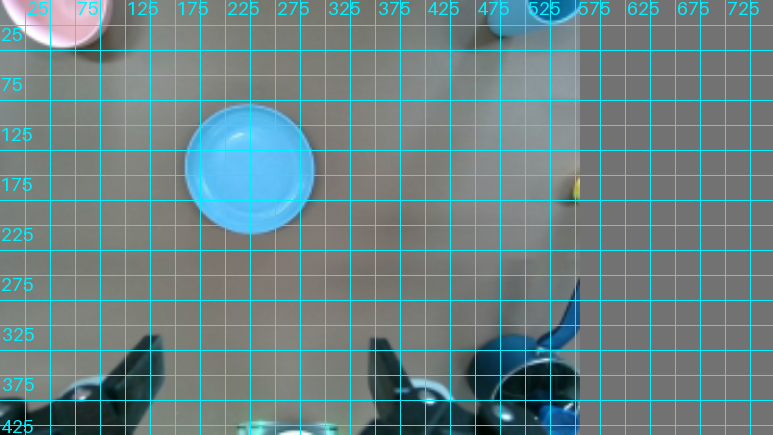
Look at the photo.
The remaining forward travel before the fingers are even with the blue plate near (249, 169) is 406 mm.
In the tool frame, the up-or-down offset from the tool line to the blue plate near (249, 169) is 91 mm up.
